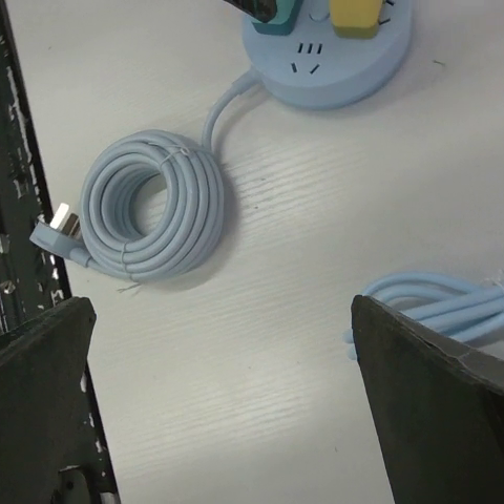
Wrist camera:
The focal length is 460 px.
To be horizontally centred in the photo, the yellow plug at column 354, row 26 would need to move left.
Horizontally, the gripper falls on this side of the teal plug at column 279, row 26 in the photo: left
